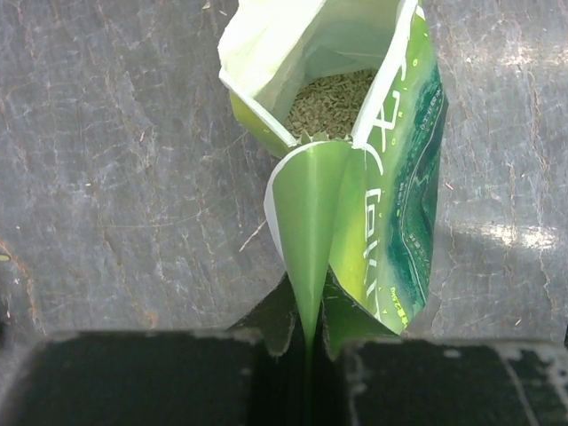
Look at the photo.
nearer to lens (point (313, 152) / point (74, 239)): point (313, 152)
distant one of point (84, 89), point (296, 267): point (84, 89)
point (458, 30) depth estimate (cm): 32.9
camera depth of point (28, 113) (cm): 42.9
point (551, 259) depth (cm): 34.6
